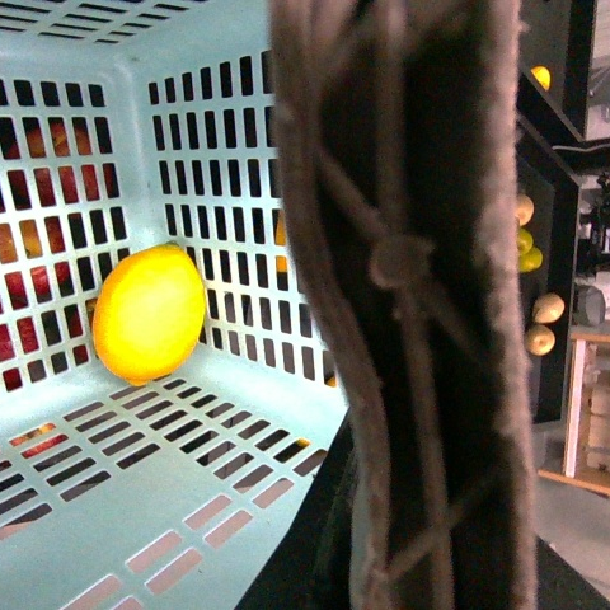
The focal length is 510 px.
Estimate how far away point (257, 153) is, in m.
0.281
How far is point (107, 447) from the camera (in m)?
0.273
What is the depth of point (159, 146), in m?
0.313
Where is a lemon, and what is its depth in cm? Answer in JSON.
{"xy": [150, 314], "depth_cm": 30.9}
